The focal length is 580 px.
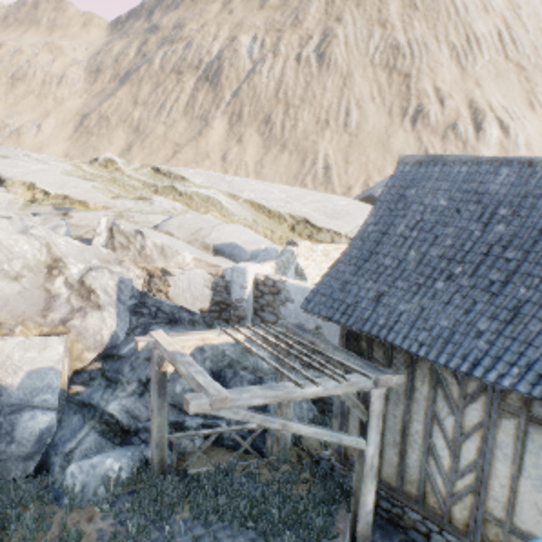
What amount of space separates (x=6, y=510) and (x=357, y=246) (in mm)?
8329

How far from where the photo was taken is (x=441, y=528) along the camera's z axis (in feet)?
33.3

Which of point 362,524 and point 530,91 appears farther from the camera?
point 530,91

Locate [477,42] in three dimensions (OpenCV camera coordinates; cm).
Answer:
(2309, -2632, 7206)

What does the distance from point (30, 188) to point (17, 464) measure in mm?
15094

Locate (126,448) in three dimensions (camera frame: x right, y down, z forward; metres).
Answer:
(-3.05, 3.70, 11.75)

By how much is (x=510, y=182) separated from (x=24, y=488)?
10.2 metres

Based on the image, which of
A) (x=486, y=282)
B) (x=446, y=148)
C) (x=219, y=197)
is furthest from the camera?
(x=446, y=148)

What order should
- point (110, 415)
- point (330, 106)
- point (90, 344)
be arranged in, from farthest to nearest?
point (330, 106) → point (90, 344) → point (110, 415)

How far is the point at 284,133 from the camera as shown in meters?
64.6

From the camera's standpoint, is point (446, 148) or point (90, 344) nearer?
point (90, 344)

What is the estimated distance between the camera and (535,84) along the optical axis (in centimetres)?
6873

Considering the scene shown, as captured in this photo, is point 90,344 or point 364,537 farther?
point 90,344

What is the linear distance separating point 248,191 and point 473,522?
21087 mm

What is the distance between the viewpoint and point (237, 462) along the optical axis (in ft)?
39.4

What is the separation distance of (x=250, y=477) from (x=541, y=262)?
258 inches

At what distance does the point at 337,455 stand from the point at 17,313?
8.22 meters

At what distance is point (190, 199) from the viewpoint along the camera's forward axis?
88.5 feet

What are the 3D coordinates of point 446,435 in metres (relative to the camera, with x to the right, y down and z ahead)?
(2.75, 2.68, 9.98)

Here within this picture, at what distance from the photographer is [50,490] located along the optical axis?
1040 centimetres

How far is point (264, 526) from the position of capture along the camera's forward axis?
10041 mm

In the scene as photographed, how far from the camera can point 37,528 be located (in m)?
9.39

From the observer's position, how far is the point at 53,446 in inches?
453
